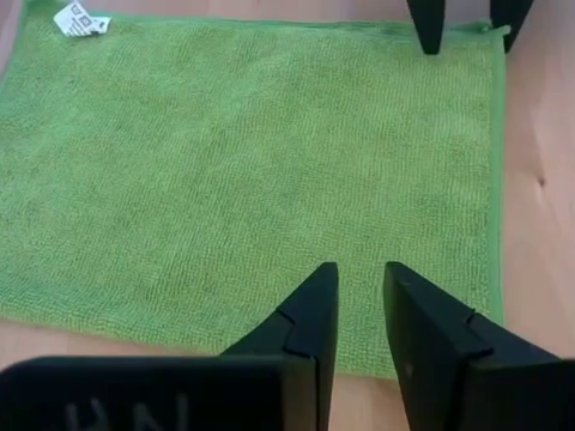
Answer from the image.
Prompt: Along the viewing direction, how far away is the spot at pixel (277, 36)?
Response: 246 mm or so.

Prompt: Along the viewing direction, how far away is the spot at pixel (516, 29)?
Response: 209 mm or so.

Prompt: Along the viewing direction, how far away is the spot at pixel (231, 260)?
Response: 193 mm or so.

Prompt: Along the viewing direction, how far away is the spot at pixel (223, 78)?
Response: 239 mm or so.

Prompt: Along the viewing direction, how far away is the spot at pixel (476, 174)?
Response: 191 mm or so.

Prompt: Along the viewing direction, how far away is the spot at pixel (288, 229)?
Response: 195 mm or so.

